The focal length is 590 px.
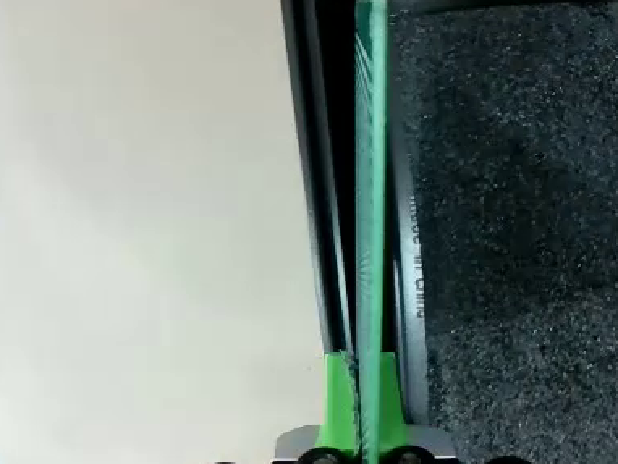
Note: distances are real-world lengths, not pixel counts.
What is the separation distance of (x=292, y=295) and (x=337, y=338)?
0.054 metres

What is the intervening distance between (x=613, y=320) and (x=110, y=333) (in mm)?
255

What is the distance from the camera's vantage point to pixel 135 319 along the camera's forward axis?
0.953 ft

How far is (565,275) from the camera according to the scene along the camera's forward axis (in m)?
0.152

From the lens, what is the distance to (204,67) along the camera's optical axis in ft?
0.702

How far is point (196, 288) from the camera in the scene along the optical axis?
0.255m

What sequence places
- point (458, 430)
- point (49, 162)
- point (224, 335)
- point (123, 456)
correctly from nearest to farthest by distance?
point (458, 430), point (224, 335), point (49, 162), point (123, 456)

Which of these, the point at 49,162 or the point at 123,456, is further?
the point at 123,456

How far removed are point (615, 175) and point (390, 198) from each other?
6.6cm

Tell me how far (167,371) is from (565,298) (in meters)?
0.207

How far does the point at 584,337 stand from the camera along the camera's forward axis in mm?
154

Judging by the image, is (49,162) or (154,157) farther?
(49,162)

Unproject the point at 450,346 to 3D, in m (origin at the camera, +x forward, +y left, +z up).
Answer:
(0.180, -0.045, -0.037)

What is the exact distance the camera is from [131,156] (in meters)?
0.251

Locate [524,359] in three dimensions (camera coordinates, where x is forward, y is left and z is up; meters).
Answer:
(0.166, -0.066, -0.039)

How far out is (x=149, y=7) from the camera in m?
0.220

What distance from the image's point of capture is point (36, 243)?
324 mm

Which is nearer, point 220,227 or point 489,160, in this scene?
point 489,160

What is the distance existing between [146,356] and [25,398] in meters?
0.200

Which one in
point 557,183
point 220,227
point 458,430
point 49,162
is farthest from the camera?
point 49,162

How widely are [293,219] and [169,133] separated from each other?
0.067m

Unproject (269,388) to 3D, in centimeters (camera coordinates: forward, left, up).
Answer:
(25.1, 1.8, -6.9)

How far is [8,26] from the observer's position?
278 mm
